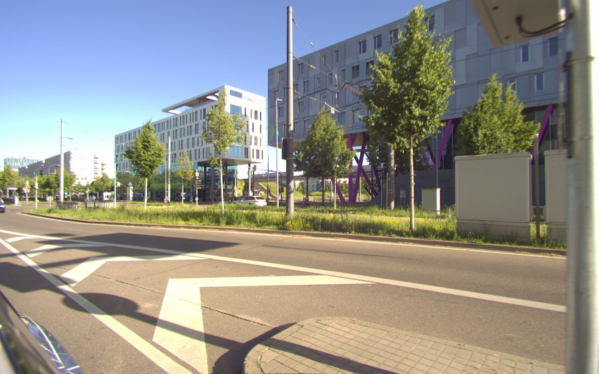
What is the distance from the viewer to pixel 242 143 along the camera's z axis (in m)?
17.6

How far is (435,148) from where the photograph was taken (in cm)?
4595

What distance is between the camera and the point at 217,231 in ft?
38.3

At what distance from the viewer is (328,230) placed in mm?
10006

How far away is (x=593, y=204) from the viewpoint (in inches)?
267

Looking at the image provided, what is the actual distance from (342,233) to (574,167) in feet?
18.9

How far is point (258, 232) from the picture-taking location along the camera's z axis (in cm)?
1082

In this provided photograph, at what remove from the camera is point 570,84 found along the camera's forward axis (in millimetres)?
1811

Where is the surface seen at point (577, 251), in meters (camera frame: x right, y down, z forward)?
(5.82, 1.31, 6.40)

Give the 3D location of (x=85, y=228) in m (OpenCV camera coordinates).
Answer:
(-9.48, 1.89, 14.12)

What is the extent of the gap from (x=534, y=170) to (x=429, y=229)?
2846 millimetres

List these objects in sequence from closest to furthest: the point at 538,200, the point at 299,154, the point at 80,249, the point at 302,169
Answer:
the point at 538,200, the point at 80,249, the point at 302,169, the point at 299,154

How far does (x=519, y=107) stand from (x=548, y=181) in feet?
87.4

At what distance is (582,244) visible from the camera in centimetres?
686

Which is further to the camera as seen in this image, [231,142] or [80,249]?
[231,142]

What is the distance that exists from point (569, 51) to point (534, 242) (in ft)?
24.2

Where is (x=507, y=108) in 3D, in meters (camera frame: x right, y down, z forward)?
(19.13, -6.77, 28.05)

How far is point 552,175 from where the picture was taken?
7250 millimetres

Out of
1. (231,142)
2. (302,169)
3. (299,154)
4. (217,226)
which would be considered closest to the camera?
(217,226)

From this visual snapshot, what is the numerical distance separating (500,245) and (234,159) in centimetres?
7506

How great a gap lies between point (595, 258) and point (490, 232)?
204 cm

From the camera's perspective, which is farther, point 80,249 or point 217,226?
point 217,226

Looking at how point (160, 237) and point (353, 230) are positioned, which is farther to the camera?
point (160, 237)
